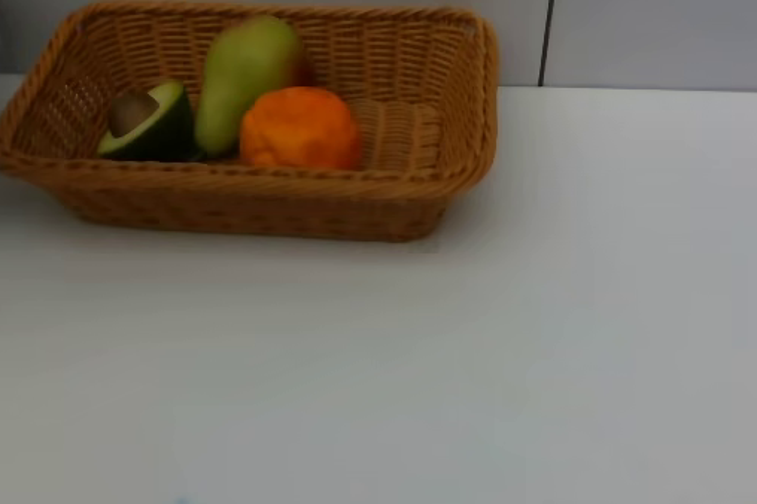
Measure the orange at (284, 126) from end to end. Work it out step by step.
Physical size ≈ 7.1 cm
Edge pixels: (242, 125), (358, 129)
Size in the image = √((358 - 242)² + (129 - 125)²) = 116 px
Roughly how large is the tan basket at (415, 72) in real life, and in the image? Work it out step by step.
Physical size ≈ 29.3 cm
Edge pixels: (4, 115), (495, 126)
Size in the image = √((495 - 4)² + (126 - 115)²) = 491 px
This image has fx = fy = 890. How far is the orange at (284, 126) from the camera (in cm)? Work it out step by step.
Distance from the camera = focal length · physical size / size in the image = 890 · 7.1 / 116 = 54.5 cm
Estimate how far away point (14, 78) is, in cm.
70.1
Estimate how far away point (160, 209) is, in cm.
54.7
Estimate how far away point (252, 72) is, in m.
0.569
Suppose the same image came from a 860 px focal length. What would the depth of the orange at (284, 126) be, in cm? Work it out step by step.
Distance from the camera = focal length · physical size / size in the image = 860 · 7.1 / 116 = 52.6 cm
